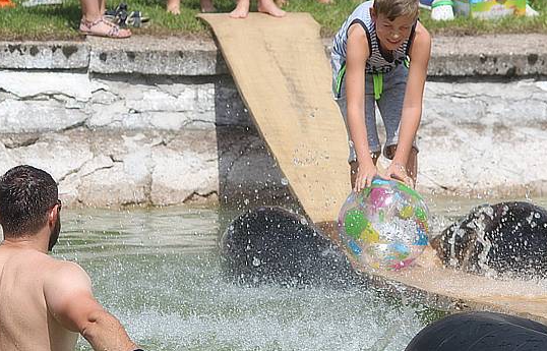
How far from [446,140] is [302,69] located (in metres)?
1.56

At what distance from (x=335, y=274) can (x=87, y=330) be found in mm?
4330

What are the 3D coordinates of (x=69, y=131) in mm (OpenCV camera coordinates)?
(-1564, -335, 17681)

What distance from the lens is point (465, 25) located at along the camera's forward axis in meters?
19.4

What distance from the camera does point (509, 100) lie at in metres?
18.4

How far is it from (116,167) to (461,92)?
2820 mm

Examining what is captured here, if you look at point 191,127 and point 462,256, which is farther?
point 191,127

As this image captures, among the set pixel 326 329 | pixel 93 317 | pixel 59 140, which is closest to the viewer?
pixel 93 317

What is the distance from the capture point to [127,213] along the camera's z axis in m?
17.5

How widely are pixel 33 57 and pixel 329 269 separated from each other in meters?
5.28

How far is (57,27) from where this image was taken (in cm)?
1874

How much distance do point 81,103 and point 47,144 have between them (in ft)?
1.40

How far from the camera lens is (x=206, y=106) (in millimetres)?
18016

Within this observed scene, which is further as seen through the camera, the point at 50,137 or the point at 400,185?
the point at 50,137

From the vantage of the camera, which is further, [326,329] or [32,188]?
[326,329]

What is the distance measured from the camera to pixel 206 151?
18041 millimetres

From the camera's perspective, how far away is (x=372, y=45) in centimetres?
1377

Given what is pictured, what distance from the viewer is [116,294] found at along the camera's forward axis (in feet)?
42.6

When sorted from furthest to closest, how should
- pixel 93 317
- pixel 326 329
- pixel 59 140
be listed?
pixel 59 140 > pixel 326 329 > pixel 93 317

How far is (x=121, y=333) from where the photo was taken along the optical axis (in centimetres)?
843

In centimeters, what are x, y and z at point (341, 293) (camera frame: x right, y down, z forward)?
(37, 64, 1252)

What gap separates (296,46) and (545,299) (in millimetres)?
7314

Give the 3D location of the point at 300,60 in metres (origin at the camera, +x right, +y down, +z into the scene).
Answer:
(0.21, -0.88, 17.55)
